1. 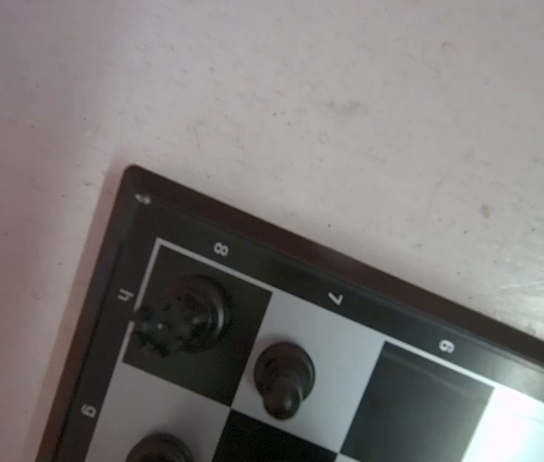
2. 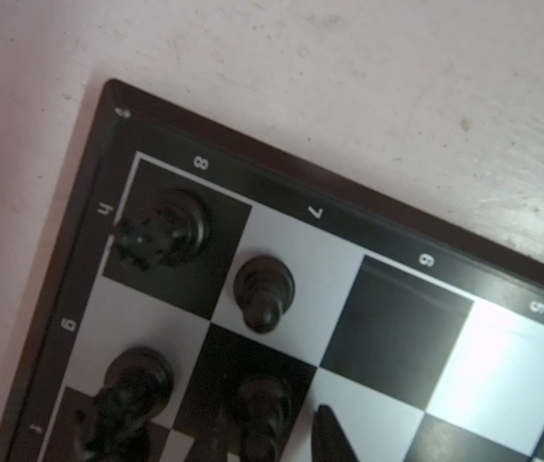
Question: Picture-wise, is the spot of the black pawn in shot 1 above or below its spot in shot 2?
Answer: Below.

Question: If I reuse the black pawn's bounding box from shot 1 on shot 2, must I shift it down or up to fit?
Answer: Up.

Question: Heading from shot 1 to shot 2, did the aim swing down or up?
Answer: Down.

